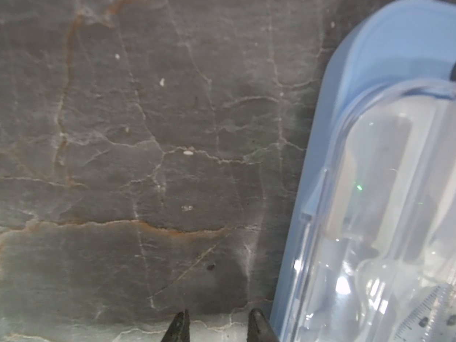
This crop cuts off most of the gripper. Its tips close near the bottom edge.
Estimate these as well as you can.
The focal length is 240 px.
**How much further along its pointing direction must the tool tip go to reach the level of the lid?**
0.5 centimeters

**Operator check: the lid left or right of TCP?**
right

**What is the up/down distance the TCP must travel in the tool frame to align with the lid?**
0.9 centimeters up

